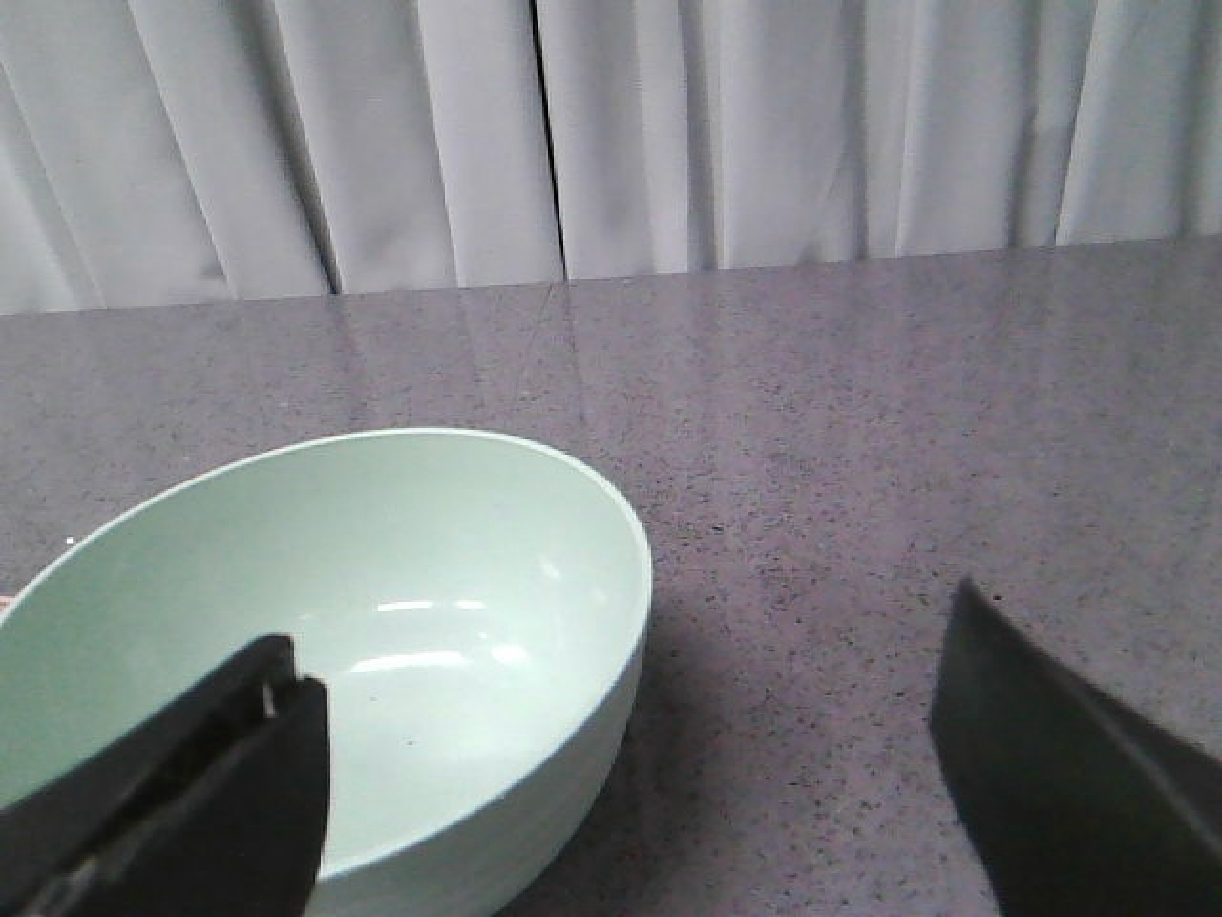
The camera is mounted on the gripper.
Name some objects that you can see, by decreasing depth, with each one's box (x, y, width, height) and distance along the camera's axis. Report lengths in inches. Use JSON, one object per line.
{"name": "gray curtain", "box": [0, 0, 1222, 313], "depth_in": 29.1}
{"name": "light green bowl", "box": [0, 428, 651, 489], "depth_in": 14.7}

